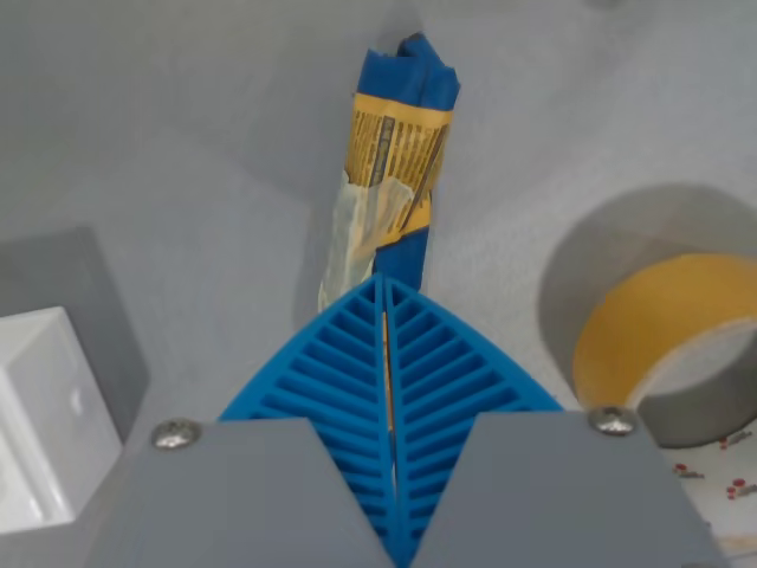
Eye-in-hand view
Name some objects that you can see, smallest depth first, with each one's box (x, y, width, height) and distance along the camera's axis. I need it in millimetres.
blue and yellow wrapper: [345, 33, 115, 257]; 197 mm
yellow tape roll: [572, 254, 185, 154]; 231 mm
white box: [0, 308, 122, 224]; 243 mm

